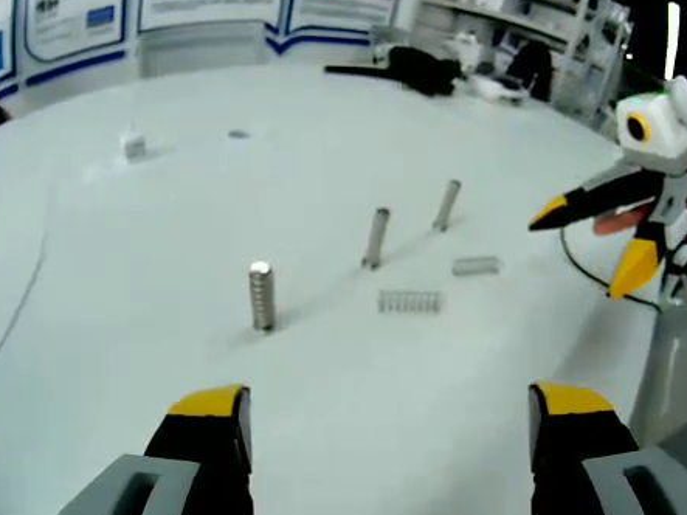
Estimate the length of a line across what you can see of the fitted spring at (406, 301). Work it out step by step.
Actual span ≈ 5.2 cm
Edges: (378, 301), (440, 303)
Span in pixels = sqrt((440 - 378)^2 + (303 - 301)^2) = 62 px
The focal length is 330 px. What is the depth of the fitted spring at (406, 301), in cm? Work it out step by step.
Depth = focal length * actual span / span in pixels = 330 * 5.2 / 62 = 27.7 cm
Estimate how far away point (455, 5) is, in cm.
215.5
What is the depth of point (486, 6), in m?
2.09
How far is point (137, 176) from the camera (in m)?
0.32
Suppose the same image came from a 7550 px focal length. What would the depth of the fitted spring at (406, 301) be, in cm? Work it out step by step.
Depth = focal length * actual span / span in pixels = 7550 * 5.2 / 62 = 633.2 cm
